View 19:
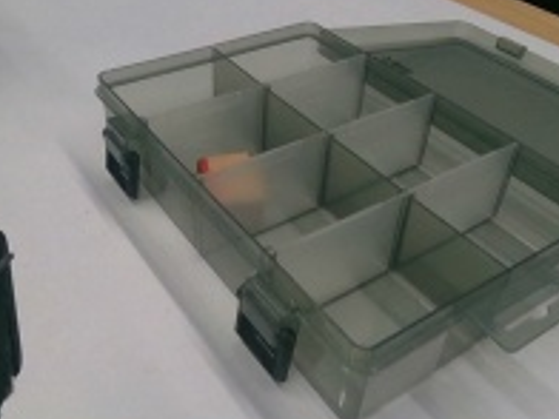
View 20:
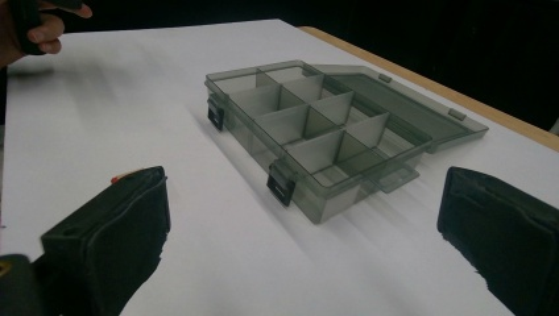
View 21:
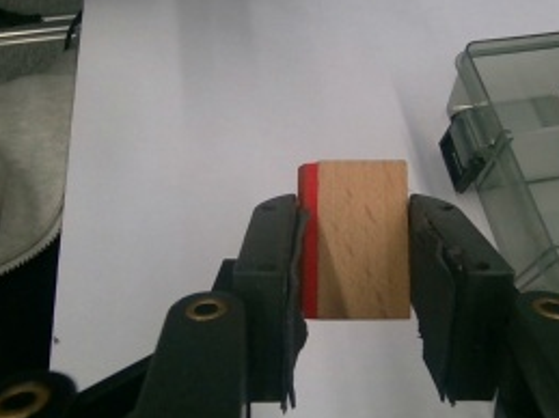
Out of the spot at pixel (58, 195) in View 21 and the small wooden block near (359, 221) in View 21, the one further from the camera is the spot at pixel (58, 195) in View 21.
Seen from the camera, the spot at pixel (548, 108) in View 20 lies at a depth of one hundred twenty centimetres.
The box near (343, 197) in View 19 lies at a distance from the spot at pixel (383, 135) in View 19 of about four centimetres.
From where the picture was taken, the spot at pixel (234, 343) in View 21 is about six centimetres away.
